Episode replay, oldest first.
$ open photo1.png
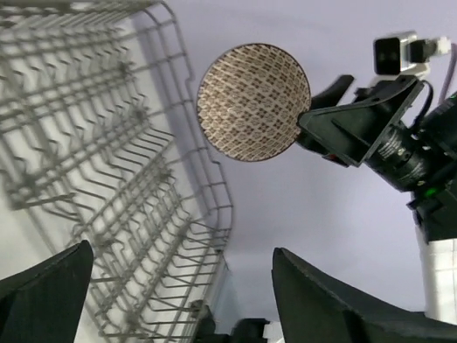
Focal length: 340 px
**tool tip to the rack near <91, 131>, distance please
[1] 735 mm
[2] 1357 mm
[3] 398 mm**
[3]

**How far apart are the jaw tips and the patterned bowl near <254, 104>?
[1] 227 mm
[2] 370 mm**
[1]

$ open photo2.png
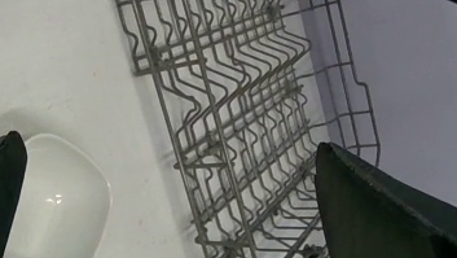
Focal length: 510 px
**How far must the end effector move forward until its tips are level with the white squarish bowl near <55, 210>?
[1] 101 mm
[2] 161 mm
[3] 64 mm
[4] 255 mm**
[1]

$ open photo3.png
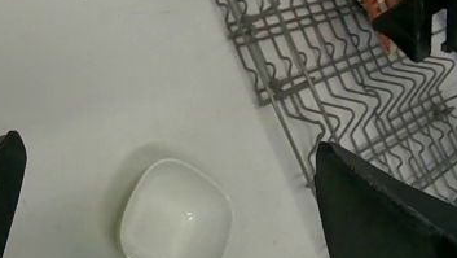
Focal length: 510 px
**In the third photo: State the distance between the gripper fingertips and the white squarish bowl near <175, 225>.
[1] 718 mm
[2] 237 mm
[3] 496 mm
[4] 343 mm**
[4]

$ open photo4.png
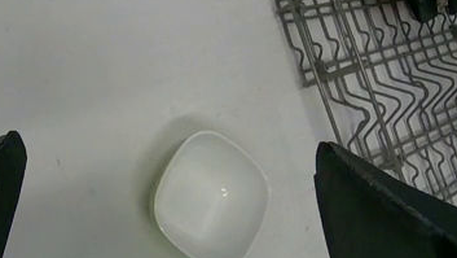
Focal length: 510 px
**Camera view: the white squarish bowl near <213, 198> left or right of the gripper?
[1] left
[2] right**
[2]

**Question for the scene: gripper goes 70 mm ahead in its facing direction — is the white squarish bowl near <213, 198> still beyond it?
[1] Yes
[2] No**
[1]

